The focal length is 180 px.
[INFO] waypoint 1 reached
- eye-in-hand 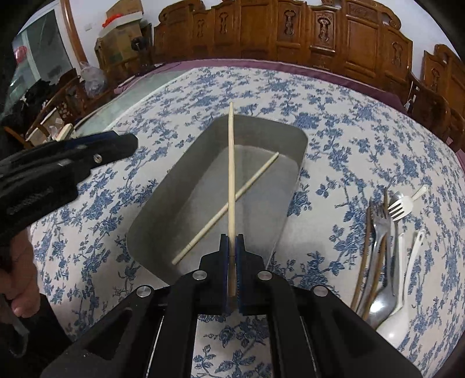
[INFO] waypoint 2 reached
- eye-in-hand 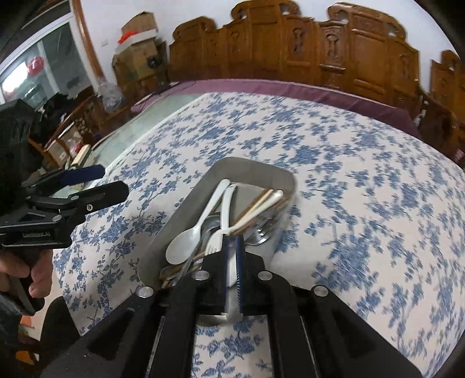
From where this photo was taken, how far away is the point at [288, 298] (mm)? about 60 millimeters
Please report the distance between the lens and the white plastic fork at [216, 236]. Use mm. about 230 millimeters
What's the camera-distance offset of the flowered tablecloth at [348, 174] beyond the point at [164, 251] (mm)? about 48 millimeters
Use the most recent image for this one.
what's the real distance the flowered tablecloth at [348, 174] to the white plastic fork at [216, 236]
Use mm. about 250 millimeters
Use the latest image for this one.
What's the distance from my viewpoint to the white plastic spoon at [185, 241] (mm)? about 229 millimeters
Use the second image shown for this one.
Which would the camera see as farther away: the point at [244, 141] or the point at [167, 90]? the point at [167, 90]
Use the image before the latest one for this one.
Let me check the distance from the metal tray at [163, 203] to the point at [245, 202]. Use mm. about 92 millimeters
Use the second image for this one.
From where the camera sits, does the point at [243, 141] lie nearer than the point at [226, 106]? yes
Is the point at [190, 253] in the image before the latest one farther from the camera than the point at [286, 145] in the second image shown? no
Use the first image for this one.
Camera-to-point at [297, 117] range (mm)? about 295 millimeters
